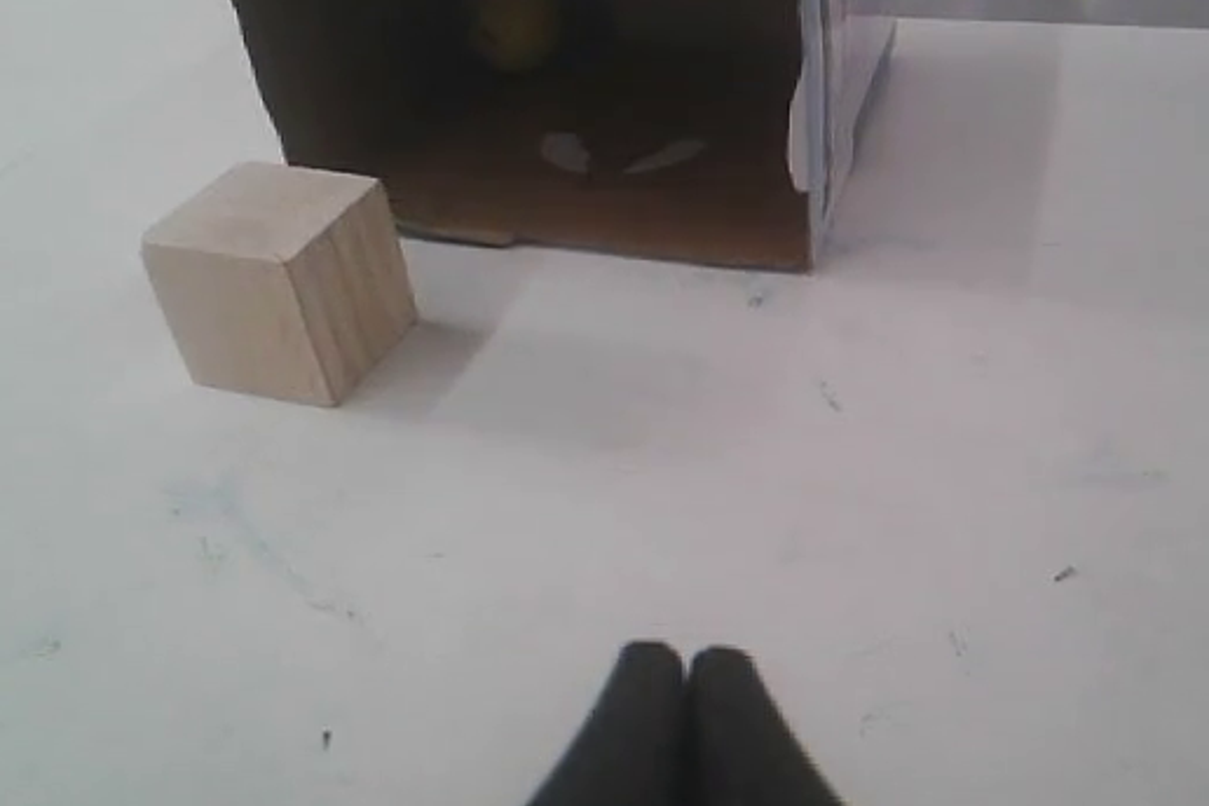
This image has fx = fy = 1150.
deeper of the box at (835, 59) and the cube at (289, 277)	The box
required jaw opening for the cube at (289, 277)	8.5 centimeters
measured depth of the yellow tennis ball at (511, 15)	61.3 centimeters
